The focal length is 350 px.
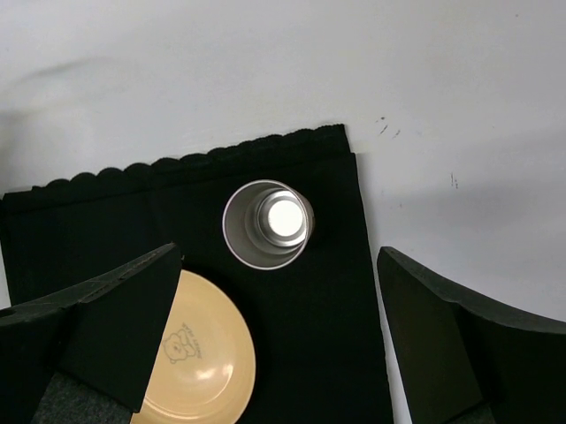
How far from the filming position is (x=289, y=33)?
0.376m

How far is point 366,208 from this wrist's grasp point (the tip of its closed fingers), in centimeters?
23.5

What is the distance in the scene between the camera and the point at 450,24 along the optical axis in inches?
13.58

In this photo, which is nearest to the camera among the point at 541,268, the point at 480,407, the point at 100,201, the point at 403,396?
the point at 480,407

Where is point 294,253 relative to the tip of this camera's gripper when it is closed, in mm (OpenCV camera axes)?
(9, 21, 170)

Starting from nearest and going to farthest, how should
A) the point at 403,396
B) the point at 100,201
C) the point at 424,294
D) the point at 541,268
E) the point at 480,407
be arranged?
the point at 480,407 < the point at 424,294 < the point at 541,268 < the point at 403,396 < the point at 100,201

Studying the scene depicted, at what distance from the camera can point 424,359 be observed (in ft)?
0.320

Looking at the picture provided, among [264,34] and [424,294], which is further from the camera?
[264,34]

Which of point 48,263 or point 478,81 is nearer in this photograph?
point 478,81

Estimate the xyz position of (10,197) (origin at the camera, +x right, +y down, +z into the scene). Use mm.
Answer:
(-366, -16, 447)

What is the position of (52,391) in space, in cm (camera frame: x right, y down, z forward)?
(-5.1, 3.9, 7.3)

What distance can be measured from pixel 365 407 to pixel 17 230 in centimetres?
47.9

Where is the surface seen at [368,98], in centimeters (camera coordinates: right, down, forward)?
(8.1, -11.6, 36.2)

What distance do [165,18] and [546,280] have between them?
1.638ft

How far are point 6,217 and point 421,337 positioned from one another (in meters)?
0.538

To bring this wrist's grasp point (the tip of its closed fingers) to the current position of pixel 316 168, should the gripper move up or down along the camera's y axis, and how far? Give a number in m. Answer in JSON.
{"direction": "up", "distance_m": 0.063}

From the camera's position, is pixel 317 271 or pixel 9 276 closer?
pixel 317 271

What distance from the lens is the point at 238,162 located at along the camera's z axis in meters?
0.387

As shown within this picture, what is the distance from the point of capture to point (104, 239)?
422mm

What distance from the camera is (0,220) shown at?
449 mm

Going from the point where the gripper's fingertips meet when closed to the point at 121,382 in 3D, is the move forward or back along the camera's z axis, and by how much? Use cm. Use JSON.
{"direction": "back", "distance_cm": 4.8}

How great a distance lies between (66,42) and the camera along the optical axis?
16.91 inches

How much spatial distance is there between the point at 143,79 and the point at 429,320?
0.424 meters

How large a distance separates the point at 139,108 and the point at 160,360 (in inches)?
11.92

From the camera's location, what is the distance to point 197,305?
1.299 ft

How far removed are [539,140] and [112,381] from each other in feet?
1.290

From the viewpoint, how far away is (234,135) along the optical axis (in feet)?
1.286
